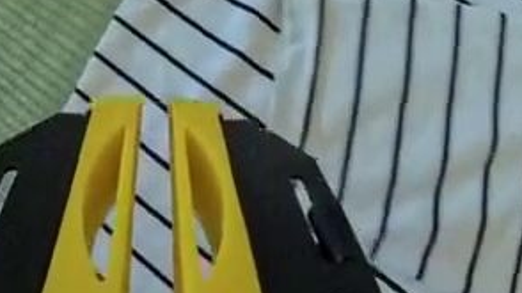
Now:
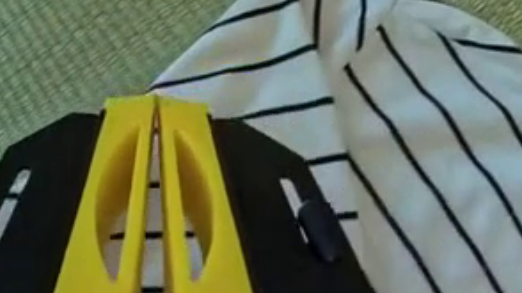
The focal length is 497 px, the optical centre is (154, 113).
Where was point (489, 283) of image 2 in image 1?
out of view
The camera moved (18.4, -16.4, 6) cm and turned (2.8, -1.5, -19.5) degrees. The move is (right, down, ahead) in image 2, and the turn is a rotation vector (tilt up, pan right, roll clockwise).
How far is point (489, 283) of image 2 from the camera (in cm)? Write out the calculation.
Same point in image 1: out of view, so can't triangulate
Depth ≈ 21.8 cm
